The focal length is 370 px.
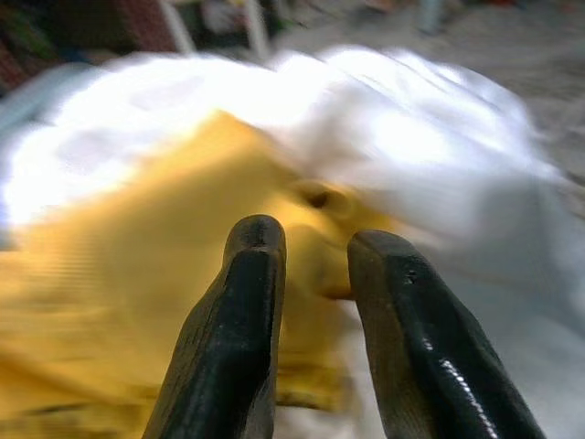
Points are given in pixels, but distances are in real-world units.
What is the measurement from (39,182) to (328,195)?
14.7 cm

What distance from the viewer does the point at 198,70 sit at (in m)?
0.210

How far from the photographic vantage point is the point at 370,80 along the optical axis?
0.169 meters

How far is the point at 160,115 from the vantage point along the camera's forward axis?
194 mm

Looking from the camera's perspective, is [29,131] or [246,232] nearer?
[246,232]

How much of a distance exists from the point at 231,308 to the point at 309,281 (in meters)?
0.056

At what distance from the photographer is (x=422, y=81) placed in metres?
0.163

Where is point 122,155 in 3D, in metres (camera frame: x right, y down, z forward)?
(-0.084, -0.031, 0.179)

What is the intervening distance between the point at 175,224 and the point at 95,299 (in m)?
0.029

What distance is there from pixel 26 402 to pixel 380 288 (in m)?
0.119

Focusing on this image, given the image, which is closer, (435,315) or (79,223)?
(435,315)

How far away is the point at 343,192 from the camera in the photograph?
12.9 cm

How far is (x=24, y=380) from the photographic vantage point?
11.5cm

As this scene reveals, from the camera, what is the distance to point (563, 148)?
955 mm

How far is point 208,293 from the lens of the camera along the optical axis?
0.068 m

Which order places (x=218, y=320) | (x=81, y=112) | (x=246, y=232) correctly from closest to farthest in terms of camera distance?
1. (x=218, y=320)
2. (x=246, y=232)
3. (x=81, y=112)

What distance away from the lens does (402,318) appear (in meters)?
0.063

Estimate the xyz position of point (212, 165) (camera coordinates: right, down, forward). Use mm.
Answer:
(-28, -18, 122)

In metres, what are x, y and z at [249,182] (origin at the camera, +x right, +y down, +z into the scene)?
(-0.016, -0.013, 0.126)

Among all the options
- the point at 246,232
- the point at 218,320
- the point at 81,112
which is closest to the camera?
the point at 218,320

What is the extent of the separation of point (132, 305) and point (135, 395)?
42 mm

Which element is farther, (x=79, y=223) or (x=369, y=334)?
(x=79, y=223)
